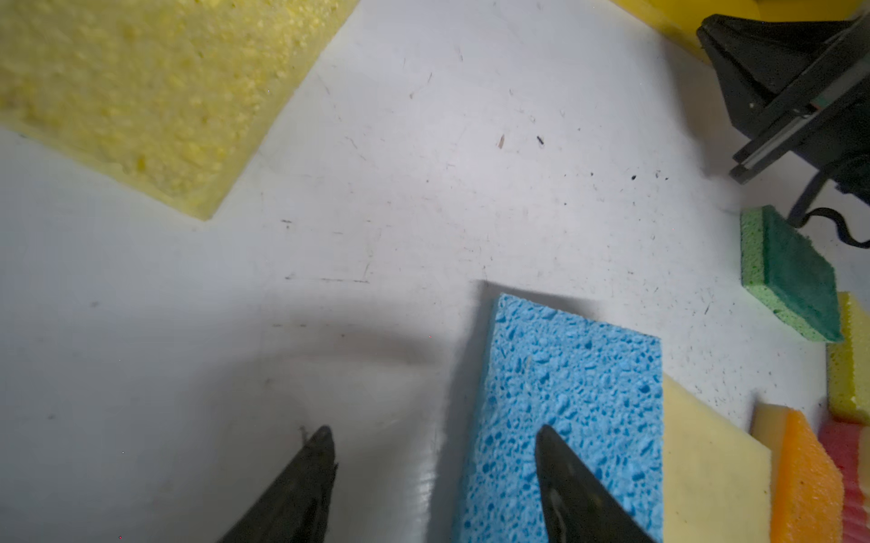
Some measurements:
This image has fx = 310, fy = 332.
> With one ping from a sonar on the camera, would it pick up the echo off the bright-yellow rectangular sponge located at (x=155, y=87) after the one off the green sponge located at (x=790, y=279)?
no
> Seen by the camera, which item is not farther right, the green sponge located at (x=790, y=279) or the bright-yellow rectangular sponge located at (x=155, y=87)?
the bright-yellow rectangular sponge
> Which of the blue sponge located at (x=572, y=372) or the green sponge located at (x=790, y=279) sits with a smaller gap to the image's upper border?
the green sponge
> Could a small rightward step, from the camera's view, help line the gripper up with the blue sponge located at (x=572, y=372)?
yes
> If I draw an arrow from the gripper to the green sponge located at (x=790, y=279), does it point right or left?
right
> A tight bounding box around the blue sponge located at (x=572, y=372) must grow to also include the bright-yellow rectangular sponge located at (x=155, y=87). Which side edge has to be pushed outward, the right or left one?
left
